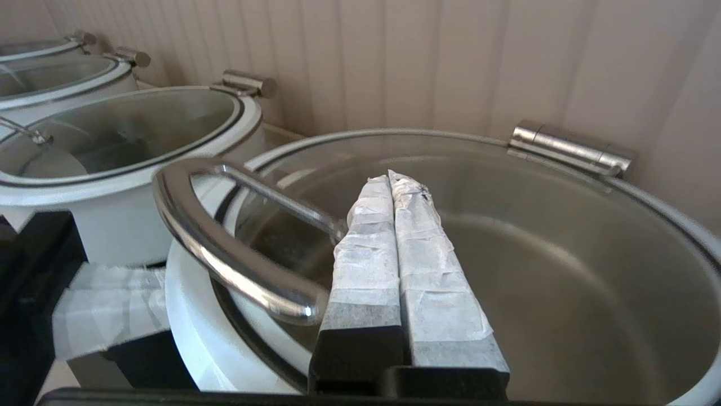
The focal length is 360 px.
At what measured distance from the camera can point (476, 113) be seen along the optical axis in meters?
0.43

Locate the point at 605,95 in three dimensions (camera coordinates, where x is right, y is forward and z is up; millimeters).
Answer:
(229, 336, 106)

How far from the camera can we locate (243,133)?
0.45m

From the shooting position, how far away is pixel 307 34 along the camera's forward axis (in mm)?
543

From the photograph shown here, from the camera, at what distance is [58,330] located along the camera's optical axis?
0.491ft

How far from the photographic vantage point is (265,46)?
61.7 cm

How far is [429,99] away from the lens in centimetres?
46.1

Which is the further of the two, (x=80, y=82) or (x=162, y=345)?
(x=80, y=82)

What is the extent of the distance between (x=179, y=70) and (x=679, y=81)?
924 millimetres

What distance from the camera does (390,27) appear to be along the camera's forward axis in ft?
1.47

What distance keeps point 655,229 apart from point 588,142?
0.12 meters

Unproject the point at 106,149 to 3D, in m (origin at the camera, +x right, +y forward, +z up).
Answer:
(-0.373, 0.527, 0.086)

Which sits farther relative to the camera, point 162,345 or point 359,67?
point 359,67

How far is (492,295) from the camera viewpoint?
0.29 metres

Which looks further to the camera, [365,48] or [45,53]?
[45,53]

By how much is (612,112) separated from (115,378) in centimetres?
51.0

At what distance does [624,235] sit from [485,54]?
23.3 cm
